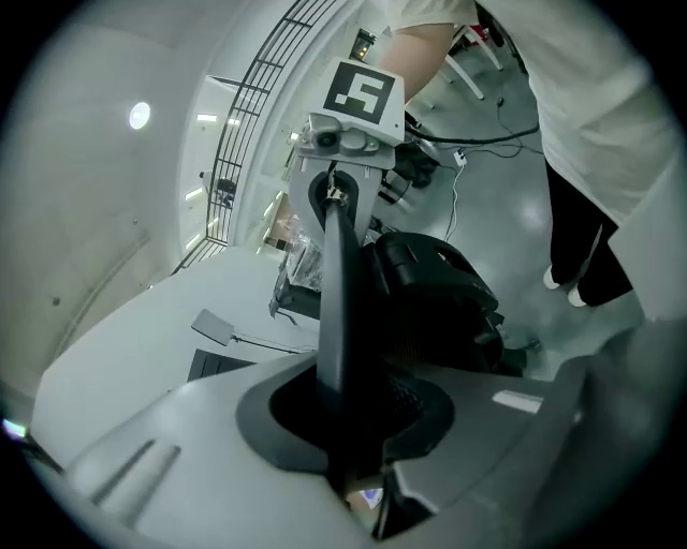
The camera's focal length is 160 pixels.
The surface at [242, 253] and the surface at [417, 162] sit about 305 centimetres from each other.
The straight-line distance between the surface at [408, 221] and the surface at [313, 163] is 179 centimetres.
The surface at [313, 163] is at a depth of 15 centimetres.
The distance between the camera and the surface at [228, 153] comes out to 318 centimetres.
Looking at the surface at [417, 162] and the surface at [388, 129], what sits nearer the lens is the surface at [388, 129].
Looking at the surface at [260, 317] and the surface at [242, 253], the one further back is the surface at [242, 253].
